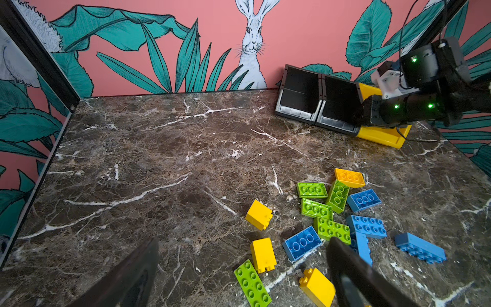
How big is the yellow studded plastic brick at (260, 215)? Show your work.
Physical size ≈ 4.3 cm
Edges: (249, 208), (269, 222)
Size in the image = √((269 − 249)² + (222 − 208)²) = 24 px
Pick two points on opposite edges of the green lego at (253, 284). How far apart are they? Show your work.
Physical size ≈ 3.2 cm
Edges: (243, 290), (261, 280)
Size in the image = √((261 − 243)² + (290 − 280)²) = 21 px
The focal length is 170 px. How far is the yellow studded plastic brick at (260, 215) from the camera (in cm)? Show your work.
Depth = focal length × physical size ÷ size in the image = 170 × 4.3 ÷ 24 = 30.5 cm
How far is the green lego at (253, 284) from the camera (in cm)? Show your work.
Depth = focal length × physical size ÷ size in the image = 170 × 3.2 ÷ 21 = 25.9 cm
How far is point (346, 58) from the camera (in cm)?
65.5
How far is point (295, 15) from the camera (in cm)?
50.3
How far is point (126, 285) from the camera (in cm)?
7.0
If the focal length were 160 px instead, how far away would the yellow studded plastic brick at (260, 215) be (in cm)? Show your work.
Depth = focal length × physical size ÷ size in the image = 160 × 4.3 ÷ 24 = 28.7 cm
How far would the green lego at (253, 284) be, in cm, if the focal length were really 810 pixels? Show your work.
Depth = focal length × physical size ÷ size in the image = 810 × 3.2 ÷ 21 = 123.4 cm
